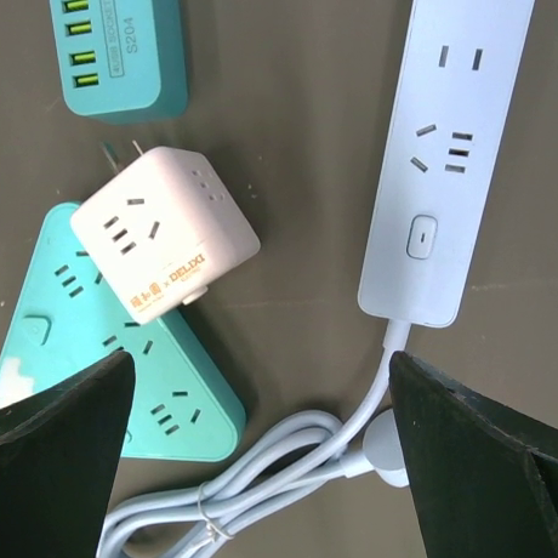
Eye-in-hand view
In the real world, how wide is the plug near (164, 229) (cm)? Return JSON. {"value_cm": 7}
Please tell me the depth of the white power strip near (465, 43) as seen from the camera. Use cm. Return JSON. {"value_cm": 18}
